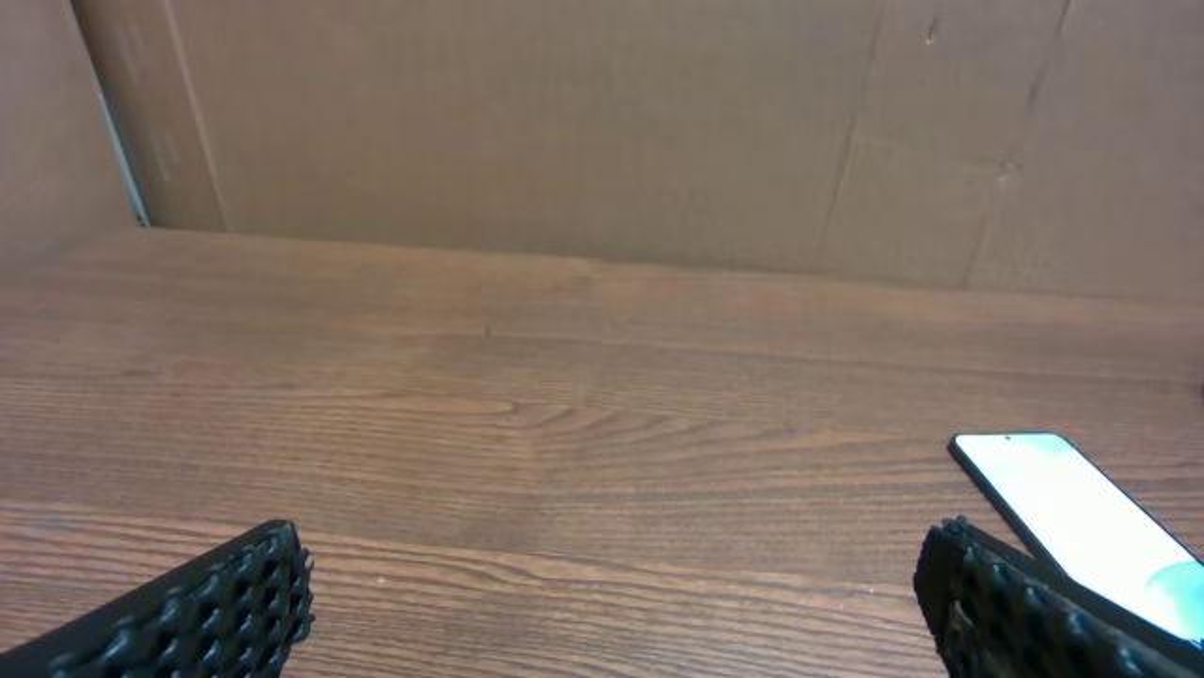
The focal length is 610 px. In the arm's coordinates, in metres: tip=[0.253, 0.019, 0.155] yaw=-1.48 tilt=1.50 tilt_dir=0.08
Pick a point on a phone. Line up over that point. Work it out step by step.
Phone: at (1084, 528)
Where the gripper would land: below the image
Offset right in the image ≈ 0.264 m
Offset up in the image ≈ 0.161 m
Image right, in the arm's axes = (cos(yaw), sin(yaw)) = (cos(-1.48), sin(-1.48)) = (0.091, -0.996)
Image up, in the arm's axes = (-sin(yaw), cos(yaw)) = (0.996, 0.091)
Move = offset right · image right + offset up · image up = 0.264 · (0.091, -0.996) + 0.161 · (0.996, 0.091) = (0.184, -0.248) m
New position = tip + move = (0.253, 0.019) + (0.184, -0.248) = (0.437, -0.229) m
Length of the move = √(0.184² + (-0.248)²) = 0.309 m
Already lined up (within 0.02 m)? 0.309 ≥ 0.02, so no
